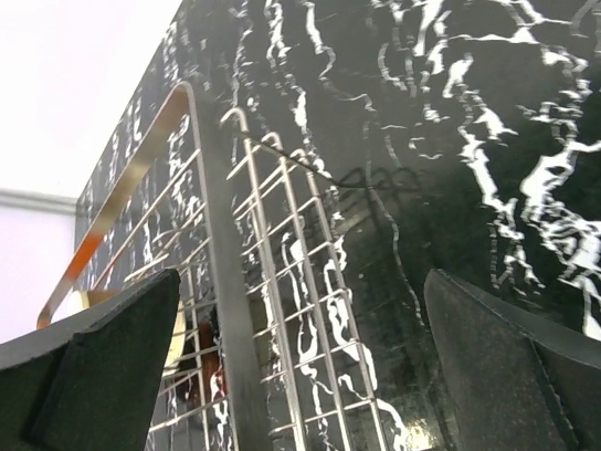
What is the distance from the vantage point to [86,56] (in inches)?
26.82

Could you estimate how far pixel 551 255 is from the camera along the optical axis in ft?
0.593

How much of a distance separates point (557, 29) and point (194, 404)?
0.397 m

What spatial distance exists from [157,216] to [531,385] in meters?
0.522

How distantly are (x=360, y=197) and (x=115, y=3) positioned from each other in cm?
54.8

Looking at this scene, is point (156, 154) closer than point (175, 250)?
Yes

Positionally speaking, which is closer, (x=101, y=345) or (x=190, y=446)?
(x=101, y=345)

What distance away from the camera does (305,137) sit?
328 mm

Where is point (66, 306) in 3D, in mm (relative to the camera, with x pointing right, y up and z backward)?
(-195, -68, -360)

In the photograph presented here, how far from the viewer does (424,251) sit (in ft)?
0.759

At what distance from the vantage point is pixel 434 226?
229 millimetres

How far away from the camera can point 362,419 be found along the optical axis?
0.248 meters

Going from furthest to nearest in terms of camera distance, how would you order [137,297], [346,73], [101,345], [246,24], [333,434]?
1. [246,24]
2. [346,73]
3. [333,434]
4. [137,297]
5. [101,345]

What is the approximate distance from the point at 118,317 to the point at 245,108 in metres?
0.332

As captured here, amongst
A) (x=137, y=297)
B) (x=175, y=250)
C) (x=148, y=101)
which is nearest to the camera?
(x=137, y=297)

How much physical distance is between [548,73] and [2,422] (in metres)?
0.224

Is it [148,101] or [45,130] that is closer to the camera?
[148,101]

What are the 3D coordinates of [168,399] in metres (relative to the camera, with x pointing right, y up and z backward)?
(-0.138, -0.182, -0.452)

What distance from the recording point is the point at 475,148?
21.6 centimetres

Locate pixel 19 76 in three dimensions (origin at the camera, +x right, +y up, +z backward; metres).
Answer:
(-0.450, 0.238, -0.690)

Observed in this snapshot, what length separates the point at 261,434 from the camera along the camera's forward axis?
15.0 cm

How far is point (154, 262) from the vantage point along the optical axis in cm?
51.6

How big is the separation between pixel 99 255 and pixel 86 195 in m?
0.214
